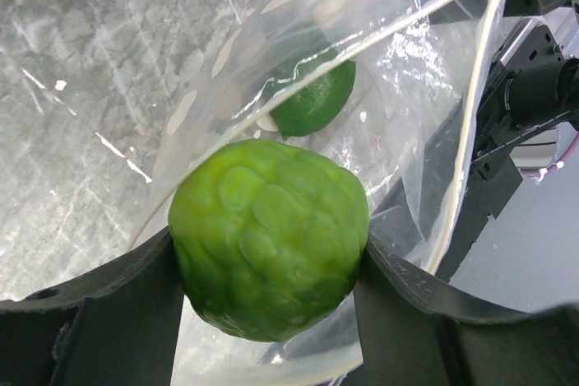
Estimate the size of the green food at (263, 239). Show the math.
Real size ≈ 6.5 cm
Opposite edges: (237, 335), (290, 146)
Size in pixels = √((290 - 237)² + (335 - 146)²) = 196 px
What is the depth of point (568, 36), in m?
0.45
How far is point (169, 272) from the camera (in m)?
0.11
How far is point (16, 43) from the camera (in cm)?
22.8
